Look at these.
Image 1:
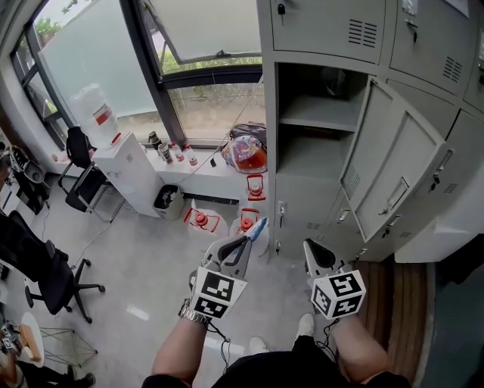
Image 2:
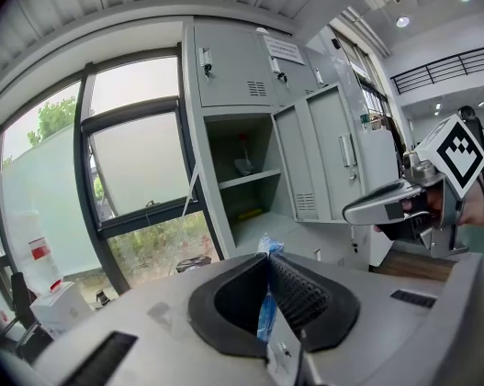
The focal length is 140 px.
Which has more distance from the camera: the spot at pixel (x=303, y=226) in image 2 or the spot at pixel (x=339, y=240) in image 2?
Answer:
The spot at pixel (x=339, y=240) in image 2
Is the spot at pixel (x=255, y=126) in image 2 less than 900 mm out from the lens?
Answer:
Yes
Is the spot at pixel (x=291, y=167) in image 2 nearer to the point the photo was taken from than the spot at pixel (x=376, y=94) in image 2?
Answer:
Yes
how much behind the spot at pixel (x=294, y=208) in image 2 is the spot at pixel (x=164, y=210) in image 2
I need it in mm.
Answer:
~479 mm
